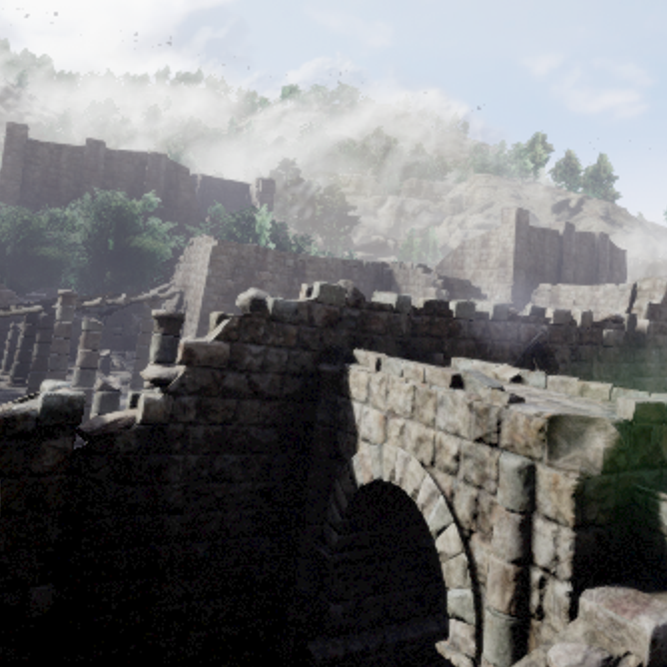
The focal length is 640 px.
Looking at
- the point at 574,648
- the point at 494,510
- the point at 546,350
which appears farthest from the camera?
the point at 546,350

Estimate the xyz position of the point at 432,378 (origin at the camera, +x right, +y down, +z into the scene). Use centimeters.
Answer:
(135, 56, 849)

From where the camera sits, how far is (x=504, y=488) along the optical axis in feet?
22.6

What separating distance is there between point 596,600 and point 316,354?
607cm

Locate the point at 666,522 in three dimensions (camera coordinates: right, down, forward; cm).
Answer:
(332, 185, 629)

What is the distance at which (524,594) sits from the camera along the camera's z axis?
6.76 meters

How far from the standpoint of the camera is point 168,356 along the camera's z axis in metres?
12.8

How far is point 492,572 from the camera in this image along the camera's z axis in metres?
7.01

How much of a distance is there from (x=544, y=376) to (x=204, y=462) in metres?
5.18

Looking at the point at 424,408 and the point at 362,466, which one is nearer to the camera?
the point at 424,408

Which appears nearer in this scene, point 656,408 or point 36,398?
point 656,408

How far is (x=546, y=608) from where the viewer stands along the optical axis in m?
6.56

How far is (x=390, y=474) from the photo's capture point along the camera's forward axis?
9021mm

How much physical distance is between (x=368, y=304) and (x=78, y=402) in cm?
480

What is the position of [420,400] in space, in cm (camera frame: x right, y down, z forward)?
(120, 85, 865)

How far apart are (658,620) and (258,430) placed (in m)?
6.47

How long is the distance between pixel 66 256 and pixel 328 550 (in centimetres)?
3456

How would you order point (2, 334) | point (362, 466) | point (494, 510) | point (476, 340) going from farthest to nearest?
point (2, 334)
point (476, 340)
point (362, 466)
point (494, 510)

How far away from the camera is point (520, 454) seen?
273 inches

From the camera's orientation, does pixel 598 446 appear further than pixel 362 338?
No

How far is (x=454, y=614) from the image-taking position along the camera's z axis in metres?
7.69

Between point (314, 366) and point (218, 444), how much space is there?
191 cm

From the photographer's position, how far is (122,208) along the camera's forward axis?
41884mm
